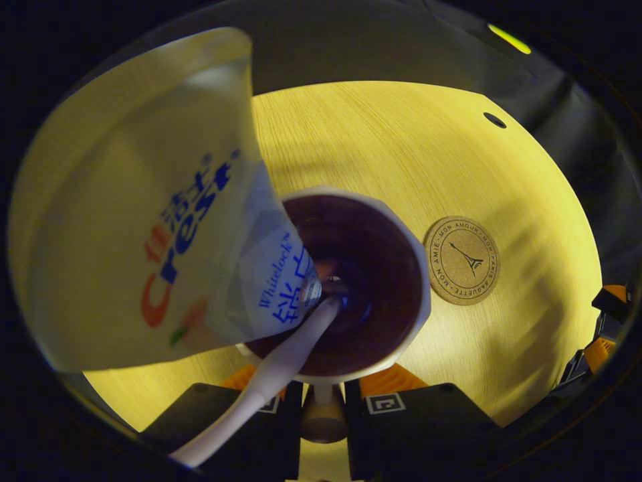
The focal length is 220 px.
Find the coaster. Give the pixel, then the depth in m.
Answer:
[462, 260], 0.170 m

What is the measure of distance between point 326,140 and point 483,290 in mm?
244

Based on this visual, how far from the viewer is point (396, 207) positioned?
0.623 feet

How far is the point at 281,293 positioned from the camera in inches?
2.55

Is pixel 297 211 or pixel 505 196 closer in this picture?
pixel 297 211

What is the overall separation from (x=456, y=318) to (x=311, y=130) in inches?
10.82

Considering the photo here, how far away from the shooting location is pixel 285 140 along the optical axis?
0.717ft

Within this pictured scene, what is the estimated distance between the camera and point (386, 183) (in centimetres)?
19.8

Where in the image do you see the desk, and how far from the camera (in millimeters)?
(380, 140), 217 millimeters

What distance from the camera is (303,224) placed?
10.3cm

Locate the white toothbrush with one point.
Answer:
(273, 375)

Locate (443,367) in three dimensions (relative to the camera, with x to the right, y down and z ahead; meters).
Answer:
(0.113, 0.133, 0.141)

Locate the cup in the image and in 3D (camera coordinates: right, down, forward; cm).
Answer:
[414, 281], at (3.9, 1.9, 8.2)

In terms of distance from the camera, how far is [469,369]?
5.43 inches

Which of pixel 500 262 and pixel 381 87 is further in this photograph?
pixel 381 87

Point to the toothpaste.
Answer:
(165,221)

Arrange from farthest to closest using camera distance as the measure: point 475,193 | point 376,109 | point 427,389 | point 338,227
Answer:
point 376,109
point 475,193
point 338,227
point 427,389

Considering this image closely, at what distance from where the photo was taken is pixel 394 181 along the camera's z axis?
0.199 metres

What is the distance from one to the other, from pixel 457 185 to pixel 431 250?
4.01 inches

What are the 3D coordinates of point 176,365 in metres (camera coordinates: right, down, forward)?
(-0.145, 0.138, 0.140)

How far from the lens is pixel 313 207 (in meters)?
0.092

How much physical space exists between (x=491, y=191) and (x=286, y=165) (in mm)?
248
